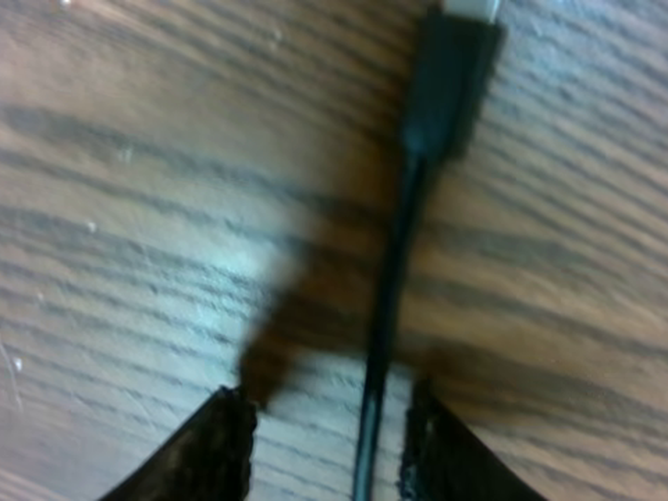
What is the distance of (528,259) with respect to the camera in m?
0.08

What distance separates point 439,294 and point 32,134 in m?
0.08

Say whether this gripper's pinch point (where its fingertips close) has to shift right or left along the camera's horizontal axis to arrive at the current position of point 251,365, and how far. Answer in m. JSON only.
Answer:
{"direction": "left", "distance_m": 0.018}

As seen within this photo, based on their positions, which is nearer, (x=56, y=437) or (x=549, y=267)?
(x=549, y=267)

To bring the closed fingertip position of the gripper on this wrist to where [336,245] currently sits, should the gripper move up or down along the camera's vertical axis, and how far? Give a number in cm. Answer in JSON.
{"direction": "up", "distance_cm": 3.5}

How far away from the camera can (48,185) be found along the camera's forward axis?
89 mm

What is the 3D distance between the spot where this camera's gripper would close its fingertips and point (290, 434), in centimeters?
1.6

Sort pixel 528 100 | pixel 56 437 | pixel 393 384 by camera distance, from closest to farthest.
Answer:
1. pixel 528 100
2. pixel 393 384
3. pixel 56 437

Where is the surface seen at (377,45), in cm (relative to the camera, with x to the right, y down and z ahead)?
(0.7, -3.3, 7.2)

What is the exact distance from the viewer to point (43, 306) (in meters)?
0.10

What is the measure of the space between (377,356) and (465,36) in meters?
0.06

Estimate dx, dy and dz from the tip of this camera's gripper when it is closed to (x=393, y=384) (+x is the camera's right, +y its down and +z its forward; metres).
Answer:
(0.013, -0.006, 0.000)

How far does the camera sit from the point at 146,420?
10.9 centimetres

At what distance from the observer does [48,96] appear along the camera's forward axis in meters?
0.08

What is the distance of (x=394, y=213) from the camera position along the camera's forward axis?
0.08 m

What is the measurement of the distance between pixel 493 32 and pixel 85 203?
0.263 feet

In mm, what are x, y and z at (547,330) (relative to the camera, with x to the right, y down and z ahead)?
(41, 15, 86)

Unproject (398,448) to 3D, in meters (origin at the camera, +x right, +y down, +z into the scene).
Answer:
(0.015, 0.045, 0.101)

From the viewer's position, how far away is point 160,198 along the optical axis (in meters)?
0.09

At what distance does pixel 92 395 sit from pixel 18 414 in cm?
2.4

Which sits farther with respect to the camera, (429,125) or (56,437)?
(56,437)

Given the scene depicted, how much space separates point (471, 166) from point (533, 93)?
0.01 metres

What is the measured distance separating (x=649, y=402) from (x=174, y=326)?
0.322ft

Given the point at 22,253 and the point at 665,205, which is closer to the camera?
the point at 665,205

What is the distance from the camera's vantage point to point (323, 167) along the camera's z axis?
8.0cm

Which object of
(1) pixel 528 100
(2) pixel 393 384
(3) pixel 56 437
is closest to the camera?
(1) pixel 528 100

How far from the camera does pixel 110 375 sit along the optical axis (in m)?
0.10
